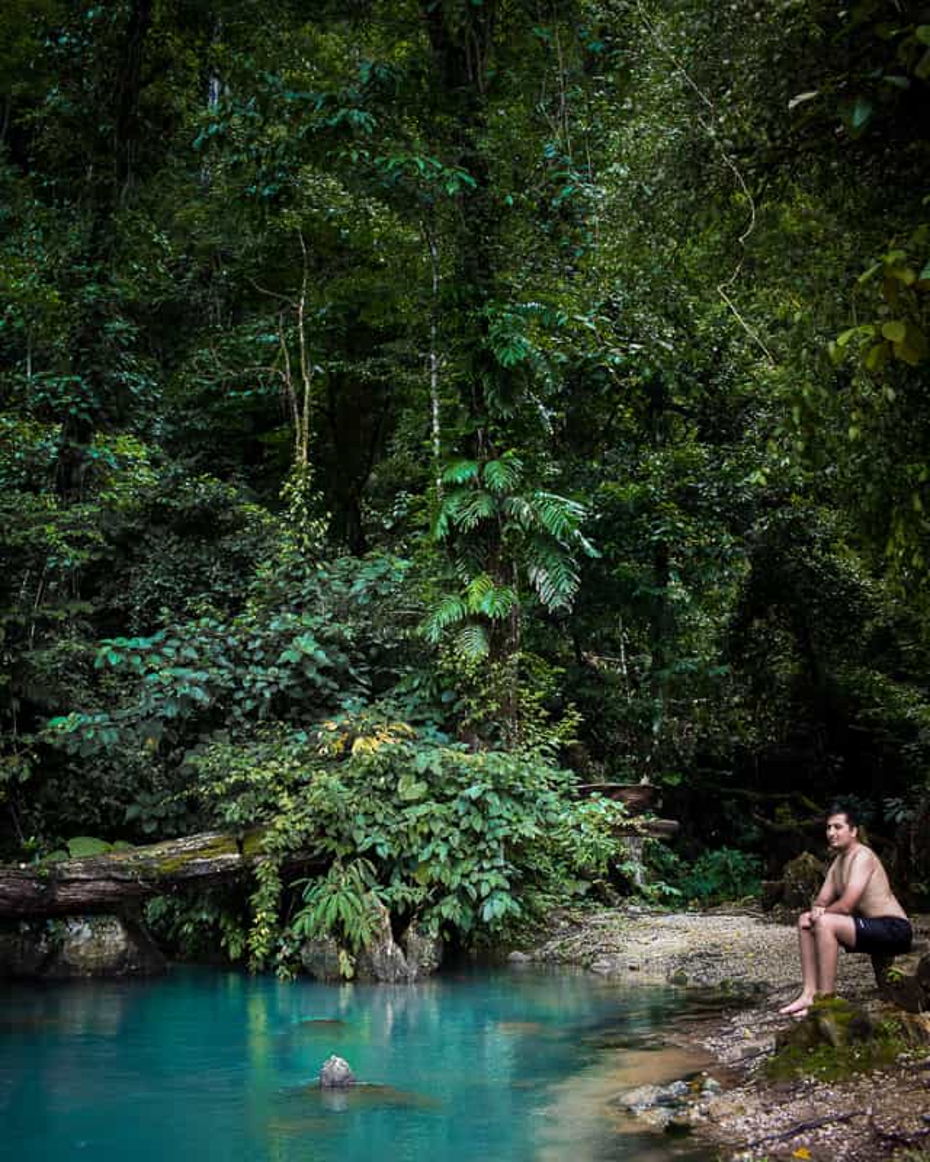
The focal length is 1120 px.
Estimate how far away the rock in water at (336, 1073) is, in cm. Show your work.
Opposite edges: (318, 1077), (354, 1077)
Actual size ≈ 18.6 cm
Apparent size = 354 − 318 = 36 px
Distance = focal length × actual size / apparent size = 1120 × 18.6 / 36 = 578.7 cm
